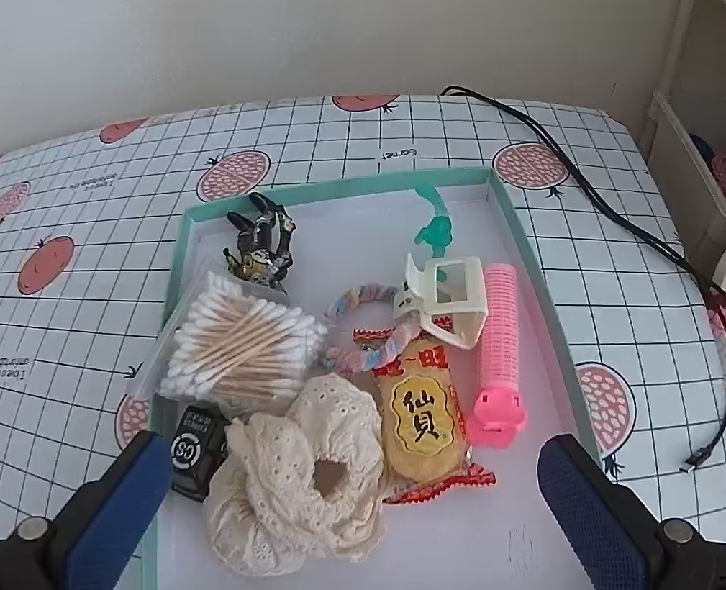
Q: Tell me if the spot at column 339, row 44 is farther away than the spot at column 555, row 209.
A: Yes.
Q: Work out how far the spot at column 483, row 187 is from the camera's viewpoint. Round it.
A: 12 in.
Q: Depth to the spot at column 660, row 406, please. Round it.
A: 9 in.
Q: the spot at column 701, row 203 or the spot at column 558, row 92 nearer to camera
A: The spot at column 701, row 203.
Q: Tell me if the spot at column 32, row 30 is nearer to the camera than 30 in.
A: Yes.
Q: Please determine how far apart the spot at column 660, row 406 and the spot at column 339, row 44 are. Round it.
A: 19 in.
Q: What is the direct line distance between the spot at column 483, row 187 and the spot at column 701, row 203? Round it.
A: 10 in.
